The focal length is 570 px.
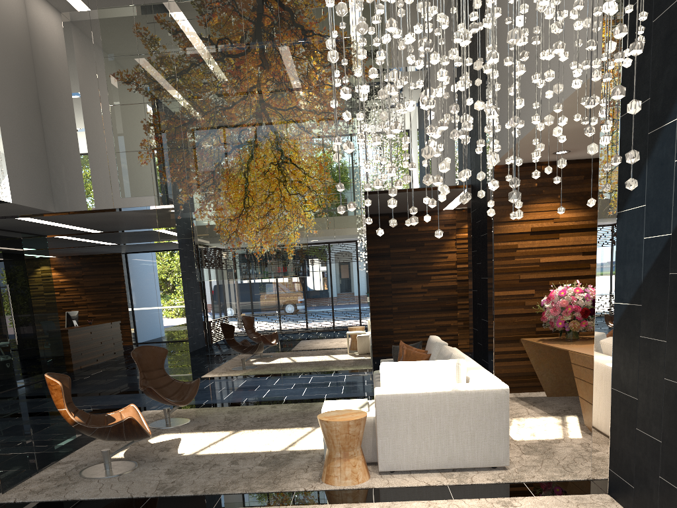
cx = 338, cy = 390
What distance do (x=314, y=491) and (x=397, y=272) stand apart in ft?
25.5

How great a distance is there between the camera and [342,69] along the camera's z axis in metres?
7.11

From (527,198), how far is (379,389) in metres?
3.84

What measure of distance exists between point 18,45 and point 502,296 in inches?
289

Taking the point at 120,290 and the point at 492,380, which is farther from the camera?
the point at 120,290

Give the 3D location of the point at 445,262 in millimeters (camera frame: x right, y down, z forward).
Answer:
(2115, -2520, 11223)

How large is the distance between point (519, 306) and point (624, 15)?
3989mm

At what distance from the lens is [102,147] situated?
326 inches

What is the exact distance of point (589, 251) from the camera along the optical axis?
6935 millimetres

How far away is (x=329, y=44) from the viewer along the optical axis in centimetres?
237

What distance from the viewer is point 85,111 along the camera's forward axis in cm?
821

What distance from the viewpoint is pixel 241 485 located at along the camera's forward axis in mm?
4484

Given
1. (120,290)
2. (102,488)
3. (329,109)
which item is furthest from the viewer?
(120,290)

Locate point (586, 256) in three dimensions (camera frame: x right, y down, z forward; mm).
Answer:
(3026, -1641, 6948)

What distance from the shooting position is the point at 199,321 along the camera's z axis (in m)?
8.71

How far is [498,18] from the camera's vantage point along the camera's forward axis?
6187mm

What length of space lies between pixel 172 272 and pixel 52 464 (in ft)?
43.3

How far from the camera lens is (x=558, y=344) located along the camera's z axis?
20.0ft

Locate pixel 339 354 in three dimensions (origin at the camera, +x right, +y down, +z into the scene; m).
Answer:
(0.02, -0.56, 8.71)

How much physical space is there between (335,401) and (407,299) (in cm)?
661

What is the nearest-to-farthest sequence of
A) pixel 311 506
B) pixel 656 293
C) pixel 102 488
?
pixel 656 293 → pixel 311 506 → pixel 102 488

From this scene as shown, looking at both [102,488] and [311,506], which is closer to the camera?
[311,506]
